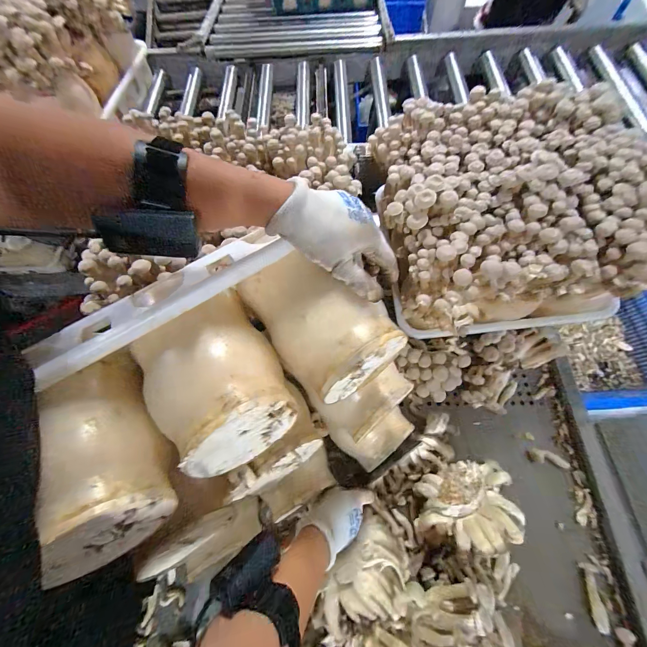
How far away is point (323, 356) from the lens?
0.283m

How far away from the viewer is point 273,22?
118.0cm

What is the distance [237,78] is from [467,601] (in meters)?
1.533

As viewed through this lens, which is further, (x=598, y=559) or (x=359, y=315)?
(x=598, y=559)

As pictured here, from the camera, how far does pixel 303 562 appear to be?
0.365 m

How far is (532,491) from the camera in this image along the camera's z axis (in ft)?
1.913

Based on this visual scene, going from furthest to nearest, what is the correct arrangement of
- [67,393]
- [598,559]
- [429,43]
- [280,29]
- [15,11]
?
1. [280,29]
2. [429,43]
3. [15,11]
4. [598,559]
5. [67,393]

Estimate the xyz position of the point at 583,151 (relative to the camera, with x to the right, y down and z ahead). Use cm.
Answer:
(45.6, -30.1, 50.4)

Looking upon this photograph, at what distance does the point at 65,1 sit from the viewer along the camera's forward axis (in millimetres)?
750

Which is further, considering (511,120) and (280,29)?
(280,29)

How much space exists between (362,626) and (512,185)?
74.0 centimetres

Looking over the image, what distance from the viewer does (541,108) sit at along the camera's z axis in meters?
0.568

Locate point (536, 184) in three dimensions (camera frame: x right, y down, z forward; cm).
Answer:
(35.8, -23.4, 48.4)

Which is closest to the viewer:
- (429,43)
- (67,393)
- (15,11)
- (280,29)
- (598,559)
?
(67,393)

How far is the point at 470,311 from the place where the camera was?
509mm

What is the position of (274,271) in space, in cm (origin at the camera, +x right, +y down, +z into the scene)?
(-5.7, -6.1, 33.4)

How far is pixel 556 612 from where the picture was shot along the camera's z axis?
1.680ft

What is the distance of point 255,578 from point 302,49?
1.524m

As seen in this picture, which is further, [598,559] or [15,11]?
[15,11]

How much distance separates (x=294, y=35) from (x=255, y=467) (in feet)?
5.061

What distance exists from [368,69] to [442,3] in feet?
3.213

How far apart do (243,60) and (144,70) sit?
36.0 centimetres

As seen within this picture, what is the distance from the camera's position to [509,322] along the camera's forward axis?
60.9 cm
